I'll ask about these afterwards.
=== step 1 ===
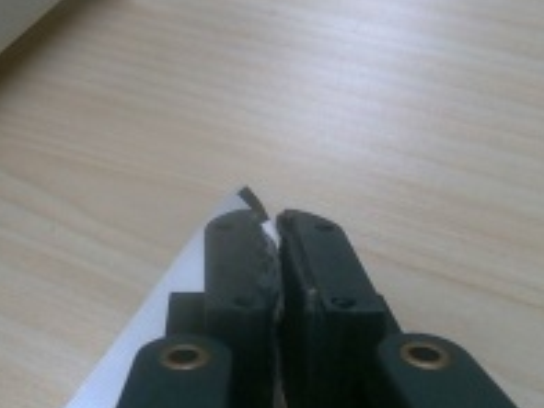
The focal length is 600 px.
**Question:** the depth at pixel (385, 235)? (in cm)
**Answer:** 17.9cm

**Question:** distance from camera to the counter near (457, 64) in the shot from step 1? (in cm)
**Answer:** 23.7cm

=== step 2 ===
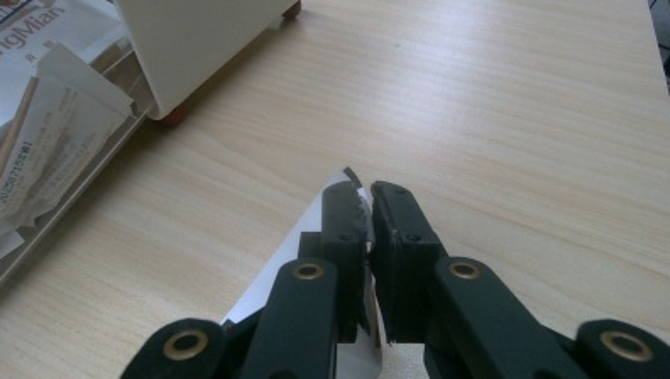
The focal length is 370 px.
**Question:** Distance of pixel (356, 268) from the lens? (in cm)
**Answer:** 7.7cm

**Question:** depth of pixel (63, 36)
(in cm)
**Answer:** 12.9cm

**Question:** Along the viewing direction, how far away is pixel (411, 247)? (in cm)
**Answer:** 7.4cm

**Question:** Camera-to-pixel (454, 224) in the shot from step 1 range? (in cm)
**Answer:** 18.3cm

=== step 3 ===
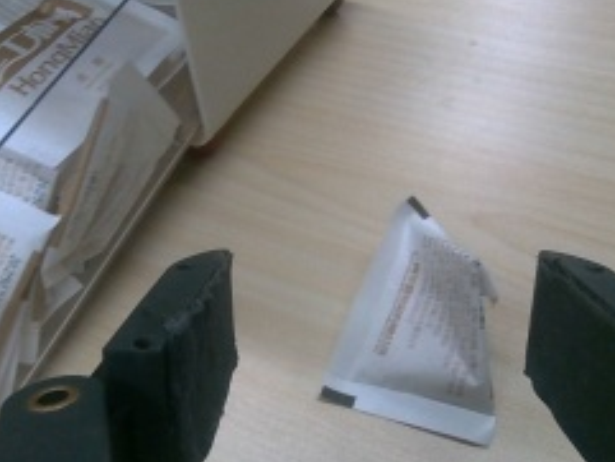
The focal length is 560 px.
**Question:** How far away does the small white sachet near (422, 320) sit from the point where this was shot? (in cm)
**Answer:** 16.0cm

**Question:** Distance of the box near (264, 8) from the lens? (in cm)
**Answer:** 21.0cm

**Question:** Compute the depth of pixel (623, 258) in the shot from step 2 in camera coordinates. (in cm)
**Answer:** 14.4cm

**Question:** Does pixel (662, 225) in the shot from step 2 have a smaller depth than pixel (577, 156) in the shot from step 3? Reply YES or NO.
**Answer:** YES

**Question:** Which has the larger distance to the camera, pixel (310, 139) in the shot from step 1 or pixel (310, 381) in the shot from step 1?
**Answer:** pixel (310, 139) in the shot from step 1

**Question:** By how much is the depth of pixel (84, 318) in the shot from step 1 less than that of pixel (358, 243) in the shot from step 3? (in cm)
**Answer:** 4.3cm

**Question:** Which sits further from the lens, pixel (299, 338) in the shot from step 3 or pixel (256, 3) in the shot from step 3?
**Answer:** pixel (256, 3) in the shot from step 3

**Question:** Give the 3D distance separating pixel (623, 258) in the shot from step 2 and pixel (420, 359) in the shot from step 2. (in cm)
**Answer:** 9.9cm

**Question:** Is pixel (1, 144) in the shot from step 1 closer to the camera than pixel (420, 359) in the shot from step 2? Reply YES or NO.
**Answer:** NO

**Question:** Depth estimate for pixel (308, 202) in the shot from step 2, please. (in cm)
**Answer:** 15.6cm

